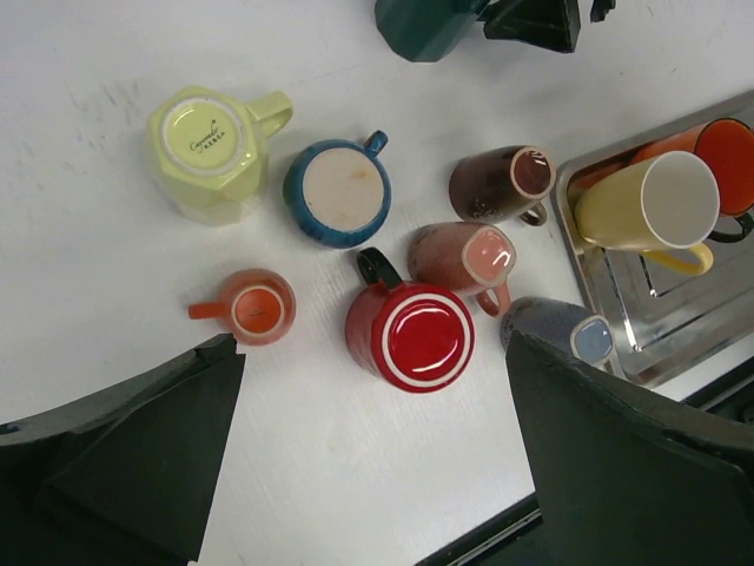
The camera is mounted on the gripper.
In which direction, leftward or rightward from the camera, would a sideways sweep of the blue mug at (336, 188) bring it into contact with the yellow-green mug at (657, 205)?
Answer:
rightward
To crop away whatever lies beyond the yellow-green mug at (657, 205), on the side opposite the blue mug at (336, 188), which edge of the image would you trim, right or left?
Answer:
right
